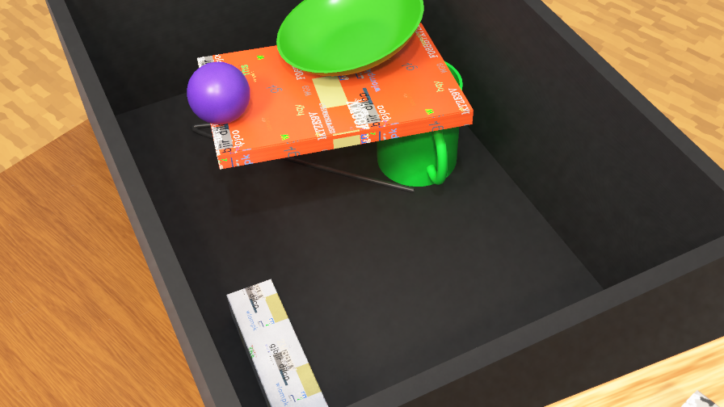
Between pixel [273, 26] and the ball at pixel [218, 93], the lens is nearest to the ball at pixel [218, 93].
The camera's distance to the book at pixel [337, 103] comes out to 0.814 m.
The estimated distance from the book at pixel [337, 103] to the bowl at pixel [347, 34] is 0.106 m.
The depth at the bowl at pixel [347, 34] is 0.883 m.
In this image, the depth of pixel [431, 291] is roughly 0.832 m.
